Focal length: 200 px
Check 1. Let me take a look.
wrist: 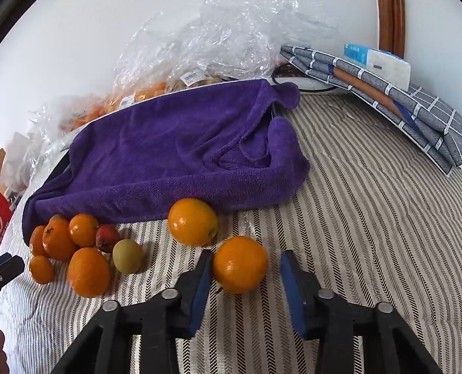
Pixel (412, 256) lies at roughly 0.096 m from the camera.
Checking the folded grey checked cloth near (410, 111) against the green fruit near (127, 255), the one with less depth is the green fruit.
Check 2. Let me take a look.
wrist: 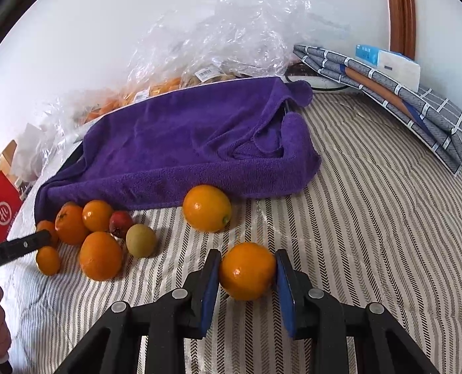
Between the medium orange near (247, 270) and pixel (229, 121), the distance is 0.194 m.
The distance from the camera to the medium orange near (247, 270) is 0.094 m.
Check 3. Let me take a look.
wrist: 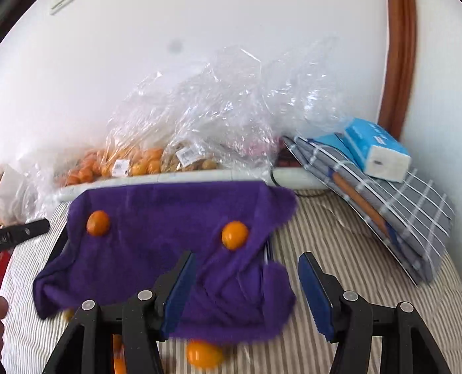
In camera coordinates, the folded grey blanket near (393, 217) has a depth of 0.186 m.
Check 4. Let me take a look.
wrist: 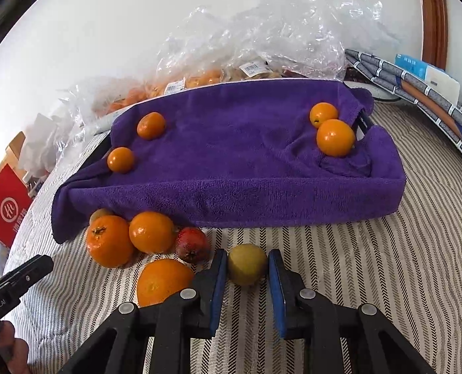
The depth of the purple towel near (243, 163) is 0.182 m.
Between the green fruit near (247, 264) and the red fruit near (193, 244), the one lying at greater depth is the red fruit.
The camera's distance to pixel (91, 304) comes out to 0.119 m.
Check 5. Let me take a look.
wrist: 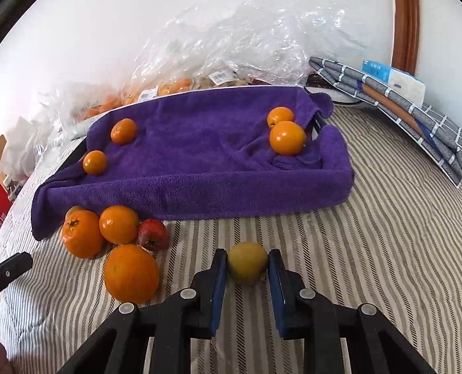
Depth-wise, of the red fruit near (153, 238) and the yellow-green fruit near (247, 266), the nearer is the yellow-green fruit.
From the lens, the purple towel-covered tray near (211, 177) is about 0.138 m away.
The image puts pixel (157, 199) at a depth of 0.149 m.
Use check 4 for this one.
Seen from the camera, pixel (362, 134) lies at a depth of 0.166 m.
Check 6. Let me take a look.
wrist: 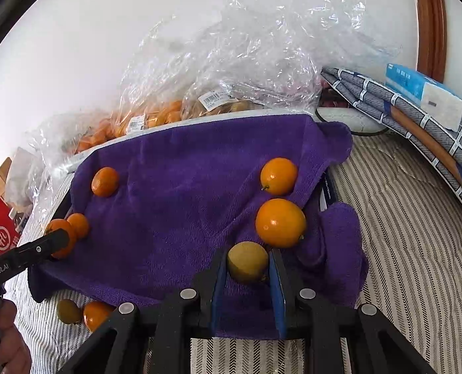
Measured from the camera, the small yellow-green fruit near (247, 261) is 0.102 m away.
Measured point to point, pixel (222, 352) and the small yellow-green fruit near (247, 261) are 0.070 m apart.
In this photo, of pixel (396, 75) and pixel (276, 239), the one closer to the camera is pixel (276, 239).
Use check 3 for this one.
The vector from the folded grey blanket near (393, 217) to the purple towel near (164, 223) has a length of 0.304 m.
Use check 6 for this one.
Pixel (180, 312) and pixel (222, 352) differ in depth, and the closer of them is pixel (180, 312).
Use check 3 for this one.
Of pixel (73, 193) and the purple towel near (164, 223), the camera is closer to the purple towel near (164, 223).
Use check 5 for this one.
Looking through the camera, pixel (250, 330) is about 0.095 m away.
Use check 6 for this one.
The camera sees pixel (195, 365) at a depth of 0.096 m.
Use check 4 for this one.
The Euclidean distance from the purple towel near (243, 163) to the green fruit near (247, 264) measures 0.101 m.
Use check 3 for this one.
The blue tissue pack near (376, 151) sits 0.251 m from the camera.
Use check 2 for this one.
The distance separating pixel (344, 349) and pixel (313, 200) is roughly 0.119 m.
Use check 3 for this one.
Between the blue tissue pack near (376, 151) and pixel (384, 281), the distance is 0.192 m.
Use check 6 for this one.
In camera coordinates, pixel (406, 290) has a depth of 0.092 m.
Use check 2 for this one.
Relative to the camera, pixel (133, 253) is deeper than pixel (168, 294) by 0.060 m.
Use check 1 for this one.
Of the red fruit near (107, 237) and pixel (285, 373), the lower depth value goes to pixel (285, 373).
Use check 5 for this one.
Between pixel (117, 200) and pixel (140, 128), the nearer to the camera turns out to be pixel (117, 200).
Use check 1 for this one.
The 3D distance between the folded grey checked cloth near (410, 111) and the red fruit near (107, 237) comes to 0.327 m.
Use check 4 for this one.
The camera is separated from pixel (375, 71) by 0.221 m.
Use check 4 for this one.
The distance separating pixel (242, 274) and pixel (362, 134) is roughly 0.171 m.
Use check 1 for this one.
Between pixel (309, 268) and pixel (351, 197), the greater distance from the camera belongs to pixel (351, 197).
